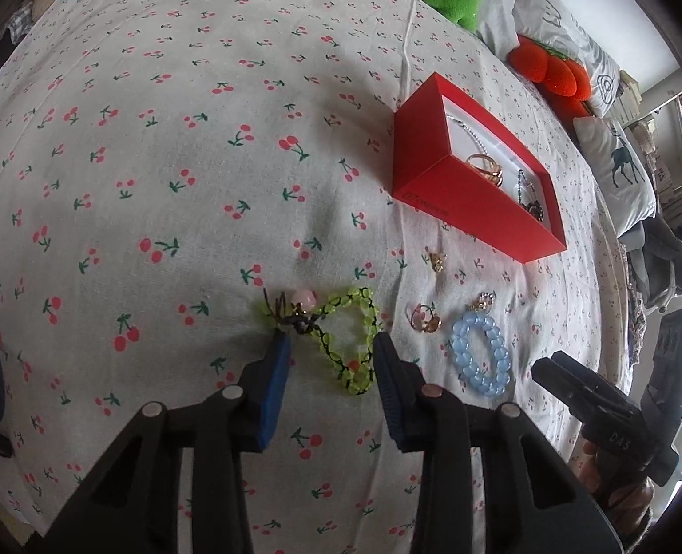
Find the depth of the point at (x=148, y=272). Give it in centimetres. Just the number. 9.9
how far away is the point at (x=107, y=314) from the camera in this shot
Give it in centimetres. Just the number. 8.7
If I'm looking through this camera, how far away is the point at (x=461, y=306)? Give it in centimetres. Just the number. 18.3
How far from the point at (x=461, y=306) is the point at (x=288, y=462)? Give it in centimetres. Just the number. 15.1
